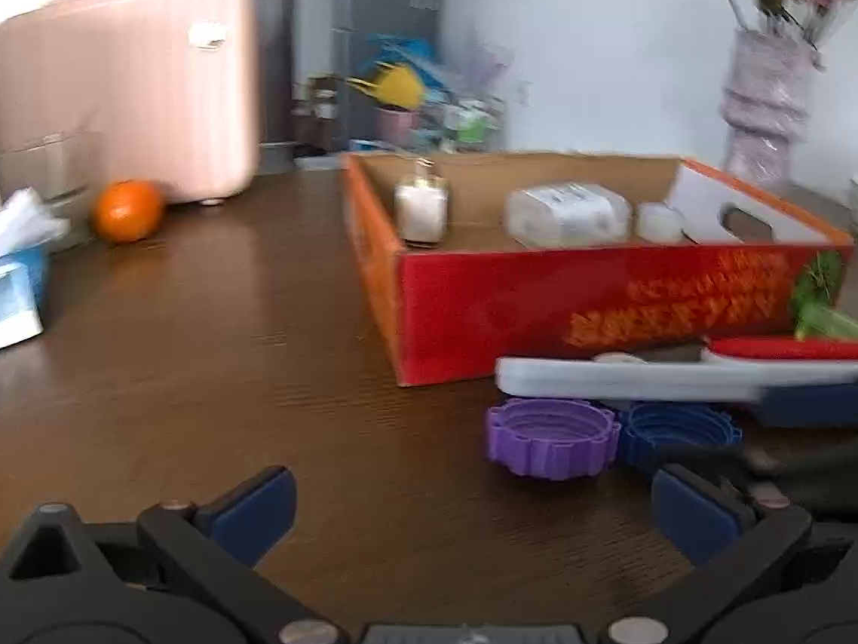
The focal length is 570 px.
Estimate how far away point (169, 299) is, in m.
0.34
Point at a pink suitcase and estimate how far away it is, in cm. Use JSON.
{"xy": [122, 89], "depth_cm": 41.6}
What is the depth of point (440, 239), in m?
0.43
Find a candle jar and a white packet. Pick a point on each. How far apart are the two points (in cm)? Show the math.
Candle jar: pixel (421, 210), depth ≈ 41.3 cm
White packet: pixel (567, 215), depth ≈ 41.5 cm
Gap across the image ≈ 10.9 cm
Depth gap = 41.5 - 41.3 = 0.2 cm
Total distance = √(gap across the image² + depth gap²) = √(10.9² + 0.2²) = 10.9 cm
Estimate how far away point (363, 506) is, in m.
0.21
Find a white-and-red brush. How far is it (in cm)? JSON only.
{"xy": [631, 375], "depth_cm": 24.5}
